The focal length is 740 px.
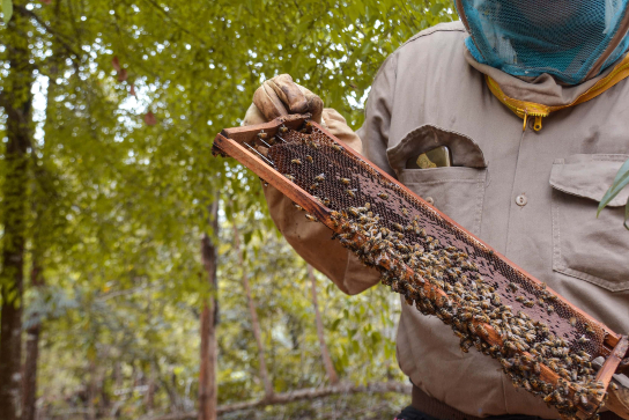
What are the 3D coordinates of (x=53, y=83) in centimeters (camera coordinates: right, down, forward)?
(-166, -80, 458)

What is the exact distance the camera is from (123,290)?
7.03 metres

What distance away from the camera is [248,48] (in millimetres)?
3345

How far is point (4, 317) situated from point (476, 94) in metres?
4.73

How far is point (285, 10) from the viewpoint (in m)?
3.17

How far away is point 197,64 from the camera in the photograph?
11.7 feet

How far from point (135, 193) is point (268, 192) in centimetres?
323

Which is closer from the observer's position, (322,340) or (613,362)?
(613,362)

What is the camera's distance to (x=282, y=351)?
23.6 ft

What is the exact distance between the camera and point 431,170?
176cm

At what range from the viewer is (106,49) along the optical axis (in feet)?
14.3

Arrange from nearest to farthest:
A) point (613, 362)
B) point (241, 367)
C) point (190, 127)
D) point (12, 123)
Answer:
point (613, 362), point (190, 127), point (12, 123), point (241, 367)

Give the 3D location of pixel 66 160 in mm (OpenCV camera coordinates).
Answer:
(-1716, -343, 5027)

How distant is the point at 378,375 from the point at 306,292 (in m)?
1.16

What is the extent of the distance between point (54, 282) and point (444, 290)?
6470 mm

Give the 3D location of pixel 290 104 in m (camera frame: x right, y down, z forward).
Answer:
(-0.06, -0.25, 1.78)

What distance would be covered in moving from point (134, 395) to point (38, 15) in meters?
4.97

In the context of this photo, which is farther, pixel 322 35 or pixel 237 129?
pixel 322 35

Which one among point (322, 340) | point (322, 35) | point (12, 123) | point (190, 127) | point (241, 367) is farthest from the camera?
point (241, 367)

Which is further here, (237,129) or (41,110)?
(41,110)

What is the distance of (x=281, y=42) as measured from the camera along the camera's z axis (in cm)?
321

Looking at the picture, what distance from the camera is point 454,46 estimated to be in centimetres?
191

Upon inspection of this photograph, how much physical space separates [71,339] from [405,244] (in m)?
5.99
